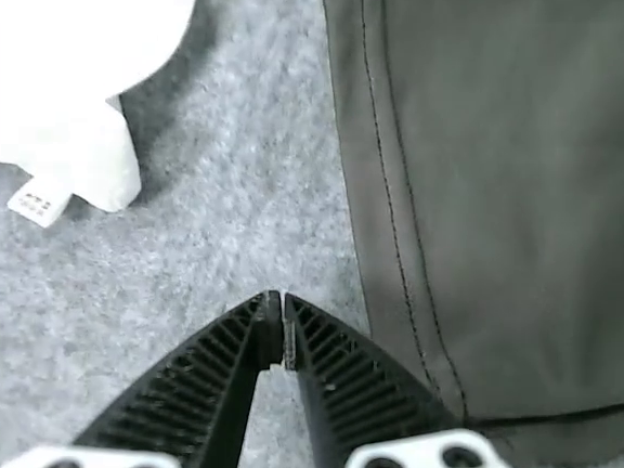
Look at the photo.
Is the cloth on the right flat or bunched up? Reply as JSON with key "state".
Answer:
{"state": "flat"}
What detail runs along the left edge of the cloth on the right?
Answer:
A line of dark stitching runs along its hem.
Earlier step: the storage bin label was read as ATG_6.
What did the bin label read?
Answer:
The storage bin label read ATG_6.
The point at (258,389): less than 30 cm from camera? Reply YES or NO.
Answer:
YES
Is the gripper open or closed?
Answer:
Closed, fingertips together
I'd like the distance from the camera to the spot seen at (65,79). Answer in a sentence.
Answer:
The camera is 14.8 cm from the spot seen at (65,79).
